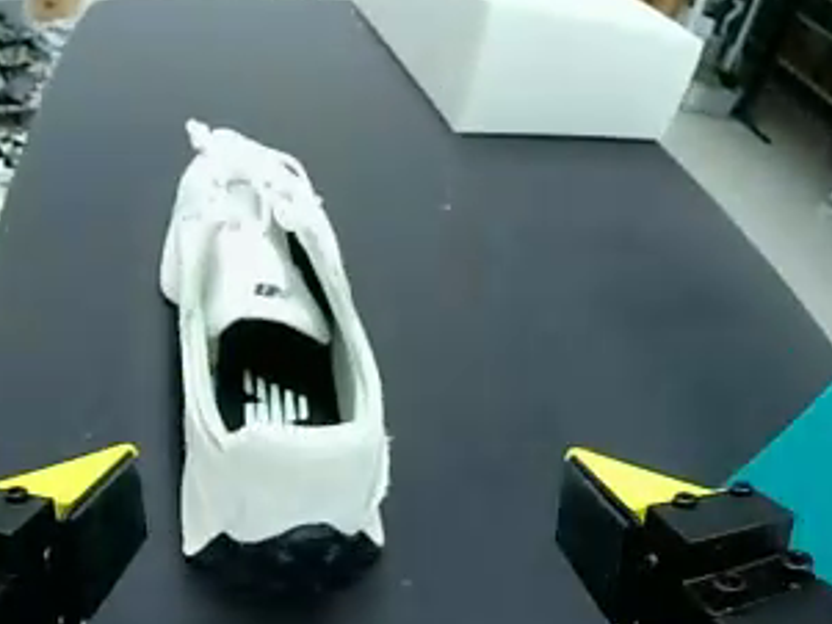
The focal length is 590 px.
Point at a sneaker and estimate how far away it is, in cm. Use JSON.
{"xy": [286, 437], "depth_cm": 18.2}
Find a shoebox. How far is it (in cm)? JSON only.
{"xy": [512, 37], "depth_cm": 50.0}
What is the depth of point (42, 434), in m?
0.266
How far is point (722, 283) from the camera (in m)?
0.467
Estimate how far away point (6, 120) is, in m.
1.673
